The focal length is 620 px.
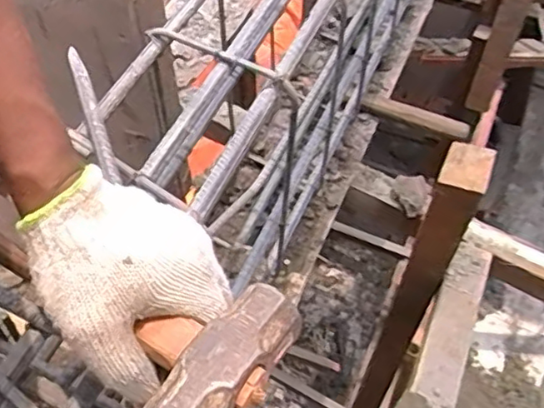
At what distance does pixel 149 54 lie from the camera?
540 mm

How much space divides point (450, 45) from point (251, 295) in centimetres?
230.8

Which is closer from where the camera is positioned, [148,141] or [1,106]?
[1,106]

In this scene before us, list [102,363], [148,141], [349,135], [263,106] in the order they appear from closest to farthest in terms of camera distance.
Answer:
[102,363], [263,106], [148,141], [349,135]

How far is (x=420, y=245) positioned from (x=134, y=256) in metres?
0.634

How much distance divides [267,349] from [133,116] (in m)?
0.450

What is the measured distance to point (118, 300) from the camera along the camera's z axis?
314mm

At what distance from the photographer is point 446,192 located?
89.0 cm

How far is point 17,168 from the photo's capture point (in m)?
0.319

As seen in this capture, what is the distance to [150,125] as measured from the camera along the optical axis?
2.321 ft

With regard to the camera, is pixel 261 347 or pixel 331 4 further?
pixel 331 4

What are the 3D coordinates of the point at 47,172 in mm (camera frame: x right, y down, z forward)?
(-121, -17, 321)

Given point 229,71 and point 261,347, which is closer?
point 261,347

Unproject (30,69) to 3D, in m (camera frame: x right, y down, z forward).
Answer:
(-0.134, -0.075, 0.328)

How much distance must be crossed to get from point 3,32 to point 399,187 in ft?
2.238

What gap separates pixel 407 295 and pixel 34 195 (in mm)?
721

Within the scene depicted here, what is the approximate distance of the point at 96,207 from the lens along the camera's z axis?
1.074 feet

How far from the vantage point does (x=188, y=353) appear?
0.312 meters

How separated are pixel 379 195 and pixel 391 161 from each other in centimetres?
20.2

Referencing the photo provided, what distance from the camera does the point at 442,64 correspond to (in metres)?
2.438

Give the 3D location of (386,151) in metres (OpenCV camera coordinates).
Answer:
(0.201, -0.093, 1.112)

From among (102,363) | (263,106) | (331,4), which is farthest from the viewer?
(331,4)

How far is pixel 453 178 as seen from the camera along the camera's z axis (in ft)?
2.296
